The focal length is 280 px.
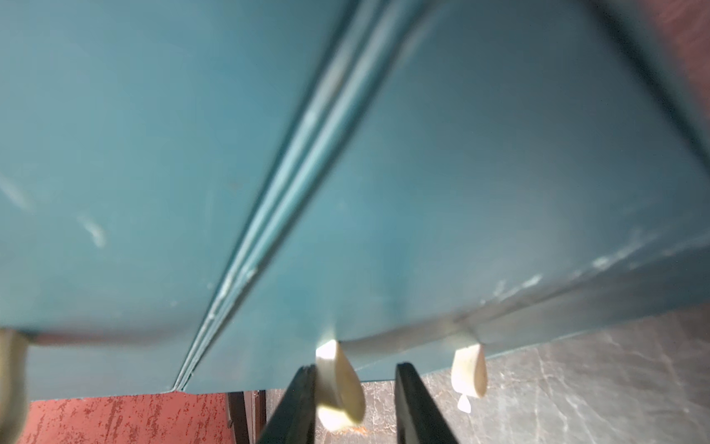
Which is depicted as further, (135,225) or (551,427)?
(551,427)

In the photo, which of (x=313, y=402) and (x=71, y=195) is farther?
(x=313, y=402)

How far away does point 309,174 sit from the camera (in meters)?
0.039

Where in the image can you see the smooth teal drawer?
[519,183]

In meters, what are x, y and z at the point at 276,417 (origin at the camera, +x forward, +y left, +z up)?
(0.070, 0.020, -0.046)

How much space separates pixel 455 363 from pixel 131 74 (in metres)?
0.143

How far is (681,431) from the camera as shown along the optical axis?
3.93 inches

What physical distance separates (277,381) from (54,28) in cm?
14.5

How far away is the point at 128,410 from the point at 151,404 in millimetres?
36

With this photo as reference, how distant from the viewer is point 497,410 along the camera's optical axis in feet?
0.503

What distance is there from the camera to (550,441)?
0.131 m

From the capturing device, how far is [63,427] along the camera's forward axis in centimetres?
46.2

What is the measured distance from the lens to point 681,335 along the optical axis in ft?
0.342

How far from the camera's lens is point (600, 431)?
0.117 meters

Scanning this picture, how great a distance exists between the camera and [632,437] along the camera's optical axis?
0.358 ft

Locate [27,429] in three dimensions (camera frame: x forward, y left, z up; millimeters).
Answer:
(443, 526, -311)

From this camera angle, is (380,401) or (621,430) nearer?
(621,430)
